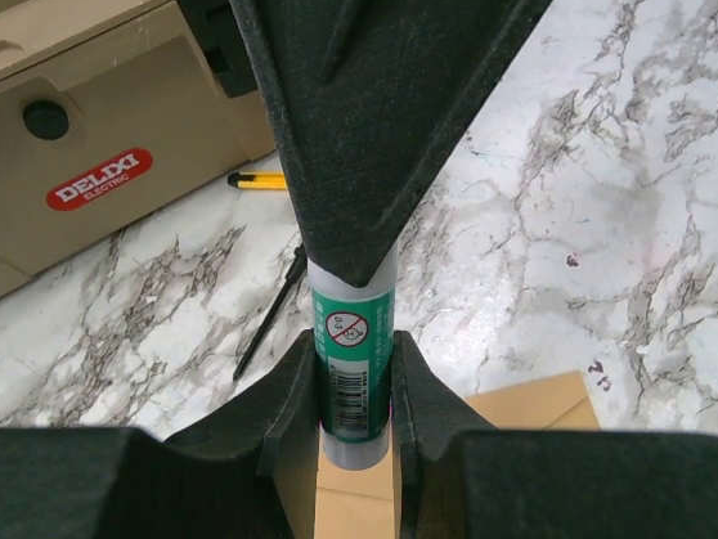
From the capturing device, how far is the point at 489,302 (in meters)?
0.356

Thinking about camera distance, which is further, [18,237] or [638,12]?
[638,12]

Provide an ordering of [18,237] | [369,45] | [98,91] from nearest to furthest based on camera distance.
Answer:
[369,45]
[98,91]
[18,237]

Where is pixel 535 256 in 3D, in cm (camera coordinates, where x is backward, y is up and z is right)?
(-36.7, 0.9, 13.1)

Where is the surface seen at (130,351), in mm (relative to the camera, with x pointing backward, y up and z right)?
(-383, -62, -171)

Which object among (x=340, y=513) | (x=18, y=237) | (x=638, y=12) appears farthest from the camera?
(x=638, y=12)

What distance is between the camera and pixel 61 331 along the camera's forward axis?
1.314 feet

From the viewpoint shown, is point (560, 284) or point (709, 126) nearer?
point (560, 284)

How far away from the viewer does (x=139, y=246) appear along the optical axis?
42.6 centimetres

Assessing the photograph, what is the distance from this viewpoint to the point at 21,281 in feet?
1.350

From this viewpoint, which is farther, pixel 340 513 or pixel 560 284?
pixel 560 284

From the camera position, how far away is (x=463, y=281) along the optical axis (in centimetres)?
36.7

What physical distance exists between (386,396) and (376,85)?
0.055 meters

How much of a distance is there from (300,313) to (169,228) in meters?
0.145

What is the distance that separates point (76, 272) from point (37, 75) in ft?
0.632

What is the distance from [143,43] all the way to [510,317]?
0.285 metres

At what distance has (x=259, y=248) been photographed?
407 millimetres

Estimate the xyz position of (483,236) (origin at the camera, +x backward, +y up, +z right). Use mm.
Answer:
(-381, 25, 95)

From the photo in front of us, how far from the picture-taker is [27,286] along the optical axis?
425 mm

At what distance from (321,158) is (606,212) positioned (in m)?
0.346

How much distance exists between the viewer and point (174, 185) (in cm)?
41.6

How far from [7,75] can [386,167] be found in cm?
27.2

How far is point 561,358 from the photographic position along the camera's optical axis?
0.330 meters
